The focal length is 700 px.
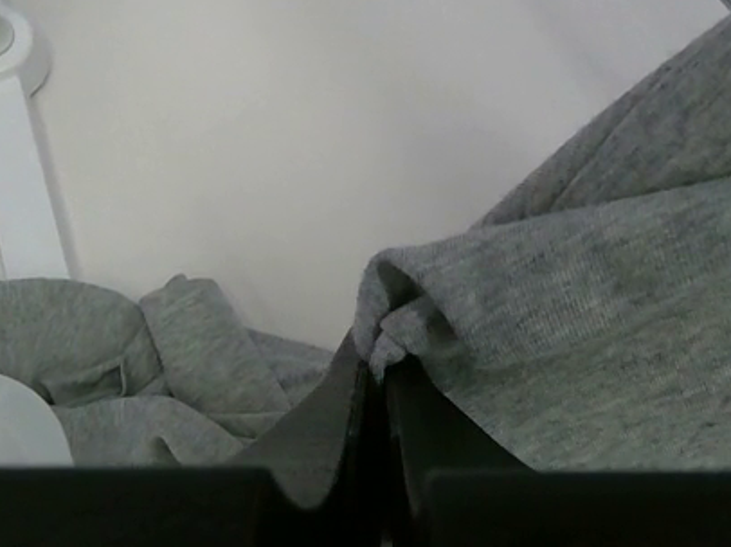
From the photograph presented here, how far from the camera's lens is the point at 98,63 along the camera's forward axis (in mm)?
434

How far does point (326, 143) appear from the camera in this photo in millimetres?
440

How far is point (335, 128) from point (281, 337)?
146 mm

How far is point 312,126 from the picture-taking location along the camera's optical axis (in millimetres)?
443

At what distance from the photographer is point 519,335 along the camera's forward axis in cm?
12.4

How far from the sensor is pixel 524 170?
46.1 cm

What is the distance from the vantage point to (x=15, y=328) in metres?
0.320

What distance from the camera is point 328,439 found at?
0.289ft

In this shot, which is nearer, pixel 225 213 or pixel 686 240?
pixel 686 240

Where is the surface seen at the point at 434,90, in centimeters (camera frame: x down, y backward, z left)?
(-12.5, -47.6, -4.7)

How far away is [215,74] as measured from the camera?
0.448 meters

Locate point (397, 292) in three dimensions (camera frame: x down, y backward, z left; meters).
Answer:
(0.004, -0.134, -0.006)

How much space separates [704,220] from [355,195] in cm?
31.5

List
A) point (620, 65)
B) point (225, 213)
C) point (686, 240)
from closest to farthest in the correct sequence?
point (686, 240), point (225, 213), point (620, 65)

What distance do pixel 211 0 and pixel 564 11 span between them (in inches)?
10.53

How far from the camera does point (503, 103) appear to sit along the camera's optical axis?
0.483 m

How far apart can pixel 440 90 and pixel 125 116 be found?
0.205 m

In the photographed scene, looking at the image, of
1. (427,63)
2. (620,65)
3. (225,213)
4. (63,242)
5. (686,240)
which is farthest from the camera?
(620,65)

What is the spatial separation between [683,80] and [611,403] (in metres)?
0.067

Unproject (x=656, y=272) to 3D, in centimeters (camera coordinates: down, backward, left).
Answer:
(0.0, -12.5, -5.3)

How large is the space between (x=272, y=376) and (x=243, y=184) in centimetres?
12.9

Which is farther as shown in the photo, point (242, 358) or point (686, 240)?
point (242, 358)

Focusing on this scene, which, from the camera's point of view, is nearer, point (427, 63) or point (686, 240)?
point (686, 240)
